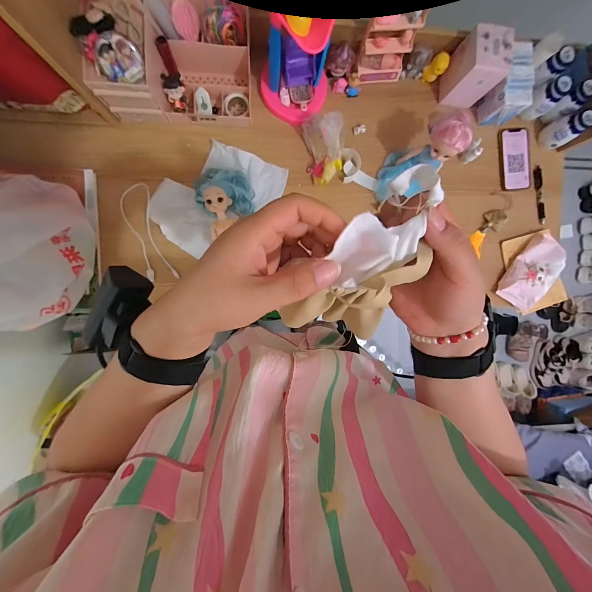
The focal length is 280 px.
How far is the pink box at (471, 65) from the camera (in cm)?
61.4
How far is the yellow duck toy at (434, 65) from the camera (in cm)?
63.4
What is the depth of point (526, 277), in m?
0.678
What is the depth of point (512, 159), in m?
0.697
